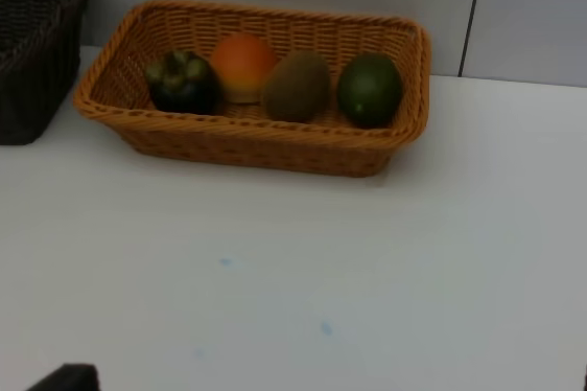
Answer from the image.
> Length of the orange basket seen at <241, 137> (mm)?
295 mm
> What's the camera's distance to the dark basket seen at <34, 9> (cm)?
68.2 cm
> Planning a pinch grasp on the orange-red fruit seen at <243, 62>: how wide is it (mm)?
57 mm
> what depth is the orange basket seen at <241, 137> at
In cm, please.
52.1 cm
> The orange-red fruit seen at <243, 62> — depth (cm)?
60.5 cm
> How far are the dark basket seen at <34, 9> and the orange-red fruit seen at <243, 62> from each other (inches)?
10.0 in
